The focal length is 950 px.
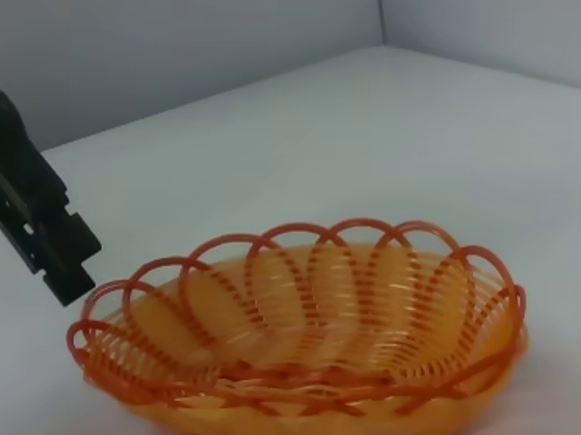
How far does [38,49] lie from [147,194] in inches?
6.69

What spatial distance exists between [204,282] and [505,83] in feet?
1.001

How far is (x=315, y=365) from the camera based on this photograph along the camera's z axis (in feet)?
0.984

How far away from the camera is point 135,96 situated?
2.196ft

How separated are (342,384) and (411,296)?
40 millimetres

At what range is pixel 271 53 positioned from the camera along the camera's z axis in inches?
27.56

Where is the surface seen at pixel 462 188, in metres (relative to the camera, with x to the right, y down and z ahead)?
(0.079, -0.013, 0.438)

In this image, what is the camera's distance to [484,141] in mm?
488

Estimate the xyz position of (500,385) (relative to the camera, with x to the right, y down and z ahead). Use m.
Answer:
(0.055, 0.044, 0.248)

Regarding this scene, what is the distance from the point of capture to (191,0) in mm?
658

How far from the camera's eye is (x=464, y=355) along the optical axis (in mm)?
286

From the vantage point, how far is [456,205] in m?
0.423

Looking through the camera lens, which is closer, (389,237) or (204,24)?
(389,237)

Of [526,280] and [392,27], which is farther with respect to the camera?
[392,27]

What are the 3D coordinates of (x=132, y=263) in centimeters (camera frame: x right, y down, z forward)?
(-7.3, 2.1, 43.9)

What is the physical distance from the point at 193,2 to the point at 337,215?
279mm

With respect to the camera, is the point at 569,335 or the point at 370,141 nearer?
the point at 569,335

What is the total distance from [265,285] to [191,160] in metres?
0.245

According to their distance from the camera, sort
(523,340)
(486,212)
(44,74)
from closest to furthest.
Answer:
1. (523,340)
2. (486,212)
3. (44,74)

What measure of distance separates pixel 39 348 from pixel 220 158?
202 mm

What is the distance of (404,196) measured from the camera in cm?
44.4

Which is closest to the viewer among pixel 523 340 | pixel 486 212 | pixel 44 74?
pixel 523 340

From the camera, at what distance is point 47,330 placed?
1.286 feet
